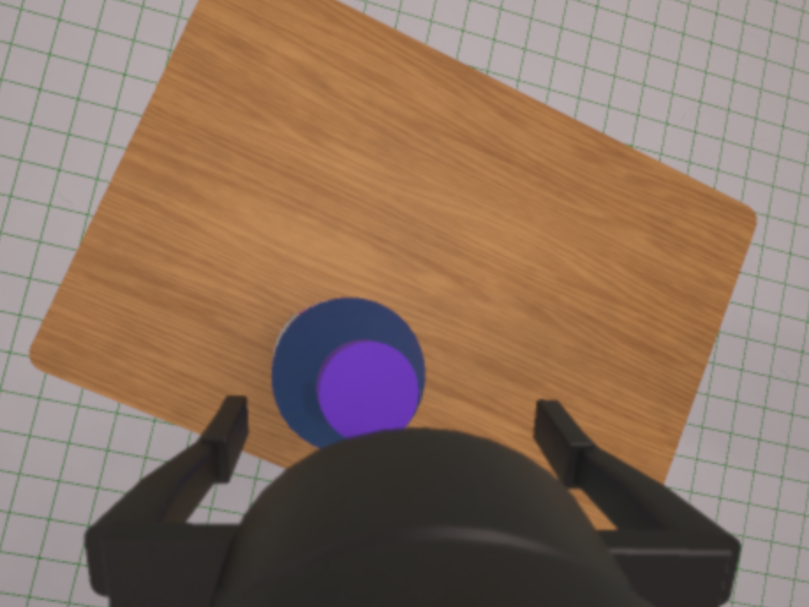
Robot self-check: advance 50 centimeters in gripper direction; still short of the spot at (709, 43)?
nope
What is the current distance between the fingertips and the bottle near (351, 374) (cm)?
1.7 centimeters
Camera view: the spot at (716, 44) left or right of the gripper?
right
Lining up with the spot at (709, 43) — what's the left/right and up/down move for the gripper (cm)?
21.9 centimeters to the right / 14.6 centimeters up
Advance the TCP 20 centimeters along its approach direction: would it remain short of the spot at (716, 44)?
yep
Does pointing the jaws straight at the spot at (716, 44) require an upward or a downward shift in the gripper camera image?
up
